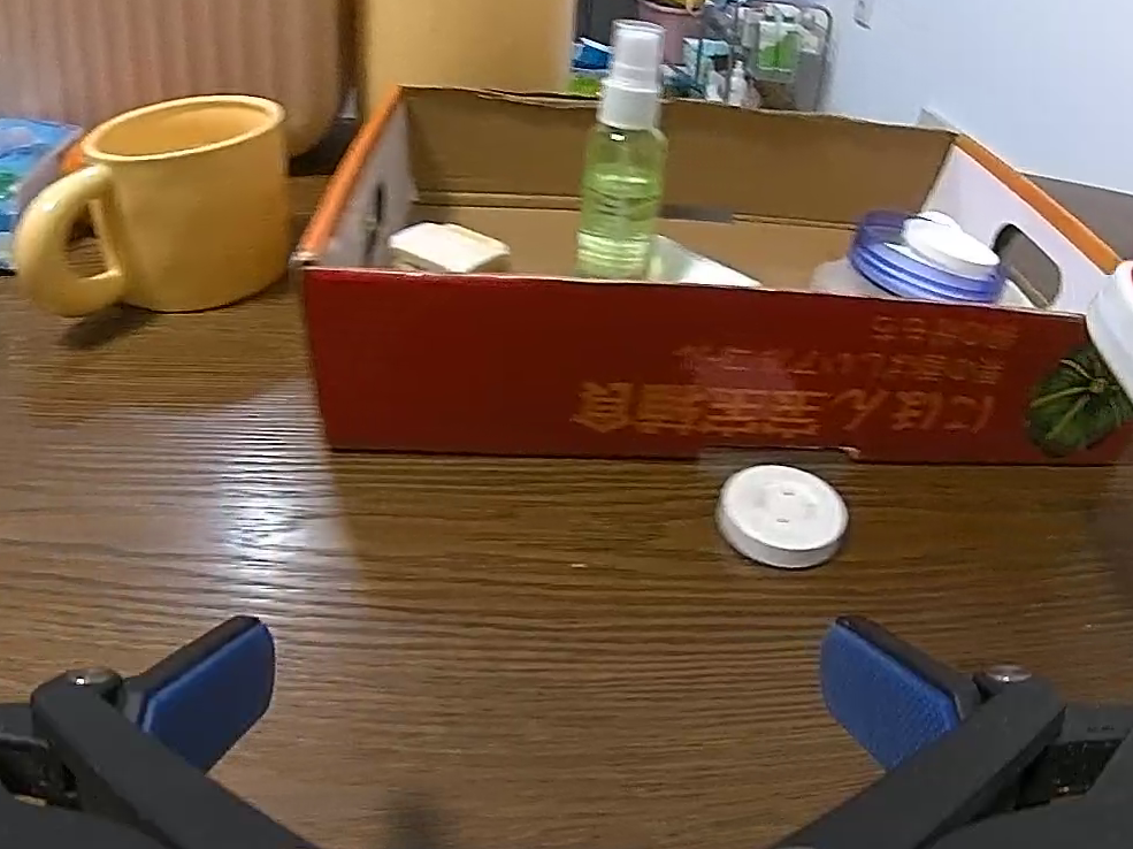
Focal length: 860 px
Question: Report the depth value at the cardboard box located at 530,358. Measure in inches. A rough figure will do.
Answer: That's 11 inches.

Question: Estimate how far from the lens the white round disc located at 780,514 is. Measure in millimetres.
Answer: It's roughly 266 millimetres from the lens.

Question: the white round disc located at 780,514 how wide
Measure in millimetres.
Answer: It measures about 41 millimetres.

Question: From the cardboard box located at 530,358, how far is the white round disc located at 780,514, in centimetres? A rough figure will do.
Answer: Roughly 9 centimetres in a straight line.

